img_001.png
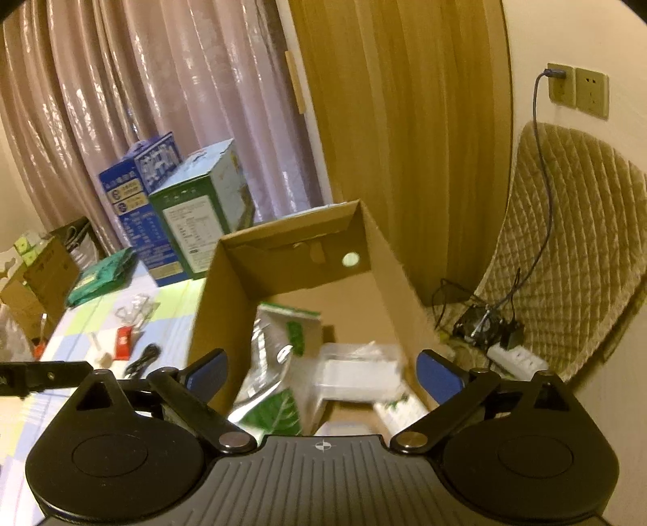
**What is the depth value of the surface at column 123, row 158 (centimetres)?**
About 43.7 cm.

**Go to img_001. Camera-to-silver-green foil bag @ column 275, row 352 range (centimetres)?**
About 31.9 cm.

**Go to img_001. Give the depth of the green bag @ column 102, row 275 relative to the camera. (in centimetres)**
About 61.0 cm.

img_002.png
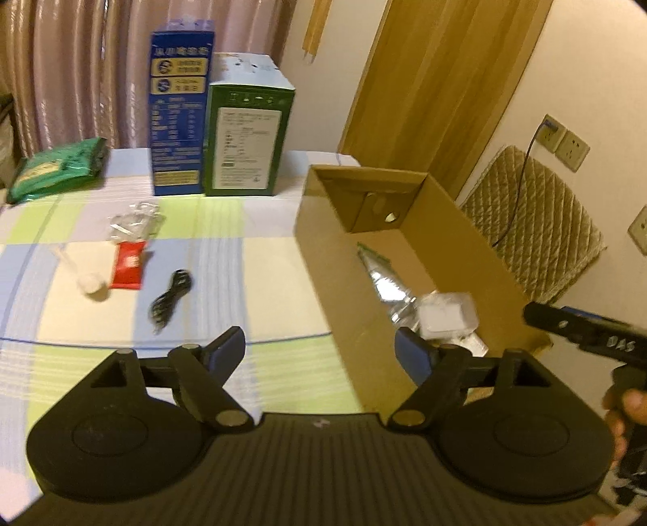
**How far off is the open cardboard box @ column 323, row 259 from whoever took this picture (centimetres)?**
About 37.5 cm.

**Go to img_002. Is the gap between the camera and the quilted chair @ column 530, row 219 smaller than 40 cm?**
No.

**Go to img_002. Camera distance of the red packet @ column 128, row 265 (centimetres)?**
About 33.8 cm.

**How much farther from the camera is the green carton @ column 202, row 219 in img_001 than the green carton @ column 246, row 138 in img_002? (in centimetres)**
6.9 cm.

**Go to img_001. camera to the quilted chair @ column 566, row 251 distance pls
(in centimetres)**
About 45.7 cm.

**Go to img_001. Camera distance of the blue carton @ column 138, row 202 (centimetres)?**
About 47.3 cm.

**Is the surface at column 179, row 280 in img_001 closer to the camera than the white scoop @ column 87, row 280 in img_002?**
No.

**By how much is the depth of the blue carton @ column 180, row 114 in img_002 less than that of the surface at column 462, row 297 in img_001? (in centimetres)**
46.6 cm.

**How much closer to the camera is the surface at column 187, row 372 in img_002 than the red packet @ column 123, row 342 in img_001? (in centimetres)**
37.6 cm.

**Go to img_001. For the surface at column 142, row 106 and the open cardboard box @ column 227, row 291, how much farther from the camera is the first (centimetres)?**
About 71.7 cm.

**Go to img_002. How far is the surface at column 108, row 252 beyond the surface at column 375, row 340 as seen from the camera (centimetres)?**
About 8.5 cm.

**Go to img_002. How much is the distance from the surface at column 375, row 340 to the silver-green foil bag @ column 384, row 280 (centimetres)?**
About 10.8 cm.

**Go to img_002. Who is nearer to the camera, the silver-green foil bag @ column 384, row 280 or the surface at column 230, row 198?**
The silver-green foil bag @ column 384, row 280.

